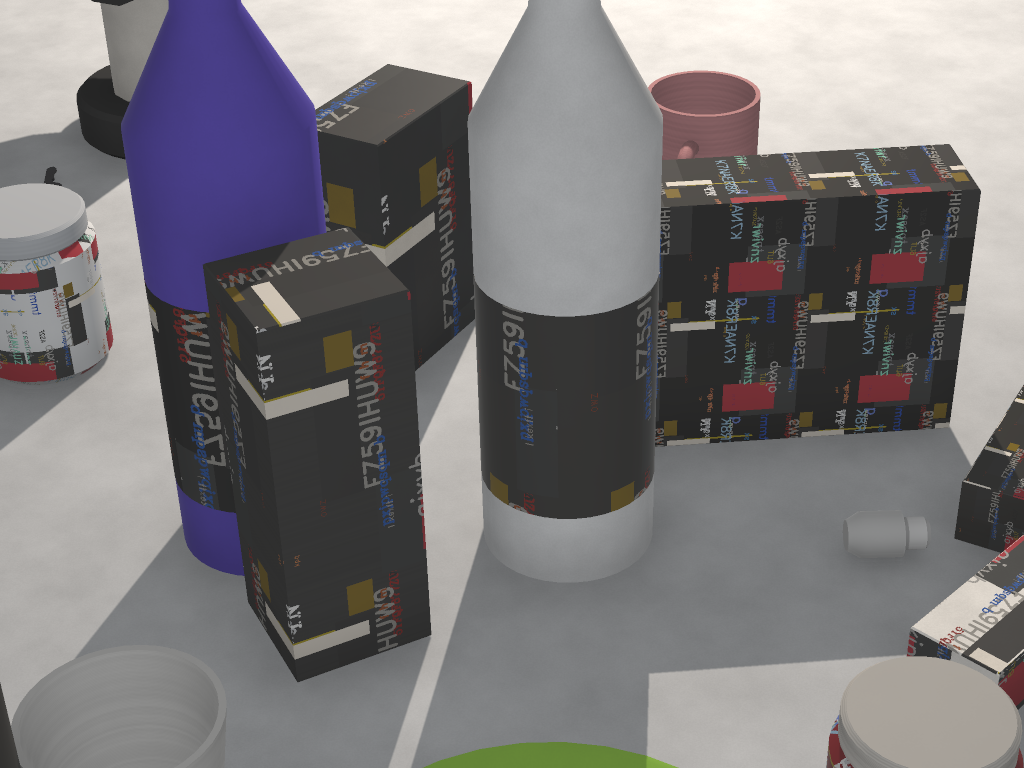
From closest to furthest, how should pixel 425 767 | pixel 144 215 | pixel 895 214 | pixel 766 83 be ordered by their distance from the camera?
pixel 425 767 < pixel 144 215 < pixel 895 214 < pixel 766 83

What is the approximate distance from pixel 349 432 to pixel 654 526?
0.22 meters

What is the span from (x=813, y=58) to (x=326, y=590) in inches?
31.40

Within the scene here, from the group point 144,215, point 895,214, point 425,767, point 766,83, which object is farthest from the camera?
point 766,83

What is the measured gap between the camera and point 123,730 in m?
0.73

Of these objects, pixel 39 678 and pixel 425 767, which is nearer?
pixel 425 767

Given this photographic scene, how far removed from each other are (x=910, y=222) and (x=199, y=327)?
37.0 centimetres

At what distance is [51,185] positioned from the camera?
1053 millimetres

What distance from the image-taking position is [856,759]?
639 mm

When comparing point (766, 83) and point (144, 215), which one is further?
point (766, 83)

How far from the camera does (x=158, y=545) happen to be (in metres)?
0.92

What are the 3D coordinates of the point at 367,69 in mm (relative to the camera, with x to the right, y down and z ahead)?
(-118, -256, 1442)

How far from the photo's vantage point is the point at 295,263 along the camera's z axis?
2.532 ft

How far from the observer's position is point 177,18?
0.77 metres

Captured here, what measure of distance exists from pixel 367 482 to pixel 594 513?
0.428 feet

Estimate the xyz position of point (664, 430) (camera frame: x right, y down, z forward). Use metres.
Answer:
(0.084, 0.026, 0.978)

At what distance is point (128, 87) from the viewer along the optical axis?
130.6 cm

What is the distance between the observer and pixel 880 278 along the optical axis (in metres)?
0.94

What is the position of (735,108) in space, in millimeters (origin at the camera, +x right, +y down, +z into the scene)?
(144, -178, 1144)

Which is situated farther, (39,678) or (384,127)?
(384,127)

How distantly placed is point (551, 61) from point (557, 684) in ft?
0.94

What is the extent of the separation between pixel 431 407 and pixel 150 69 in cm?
30.8

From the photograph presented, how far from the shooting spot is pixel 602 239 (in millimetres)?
784
